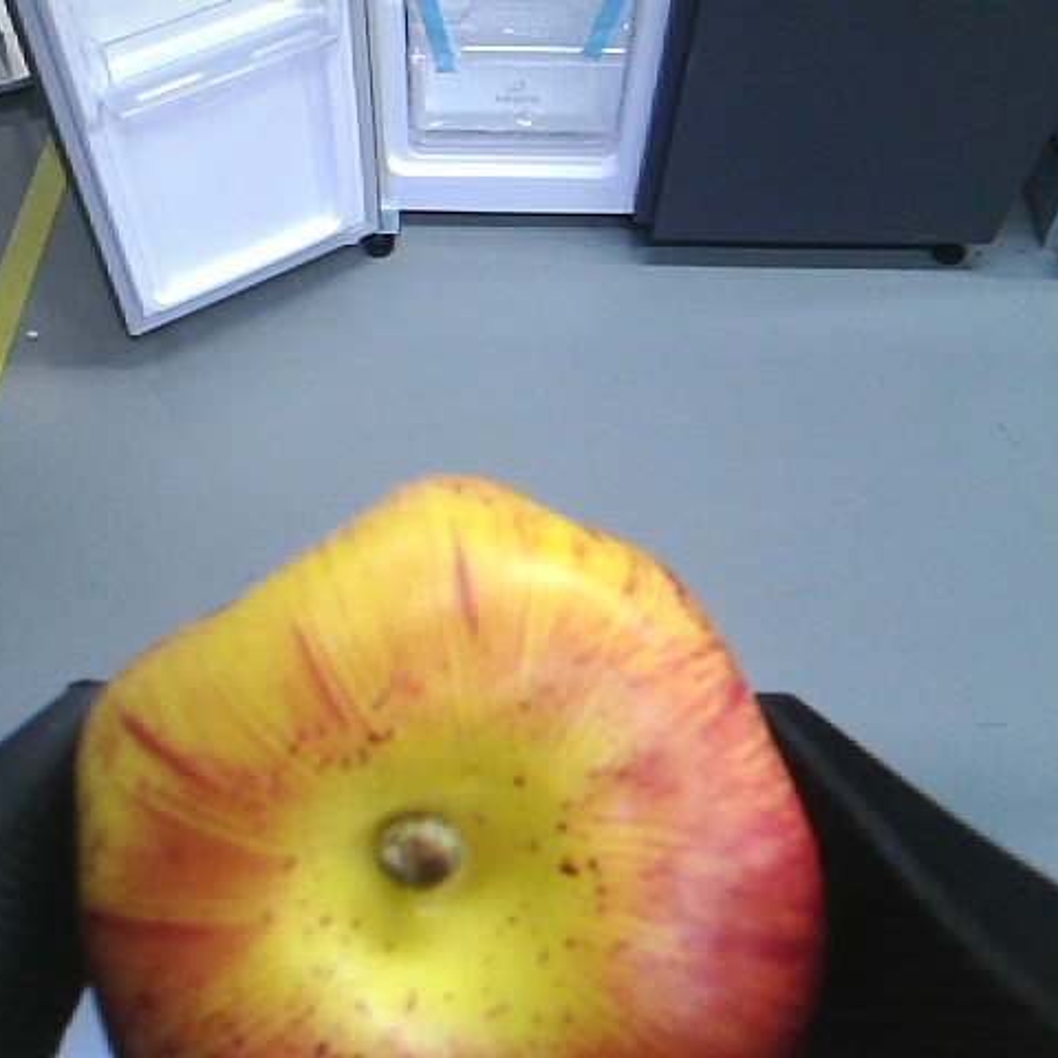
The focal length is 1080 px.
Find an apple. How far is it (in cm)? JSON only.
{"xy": [450, 794], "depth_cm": 9.5}
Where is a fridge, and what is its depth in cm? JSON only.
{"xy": [245, 137], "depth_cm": 129.8}
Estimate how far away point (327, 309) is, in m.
1.509
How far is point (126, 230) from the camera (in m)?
1.283
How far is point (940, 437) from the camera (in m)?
1.373
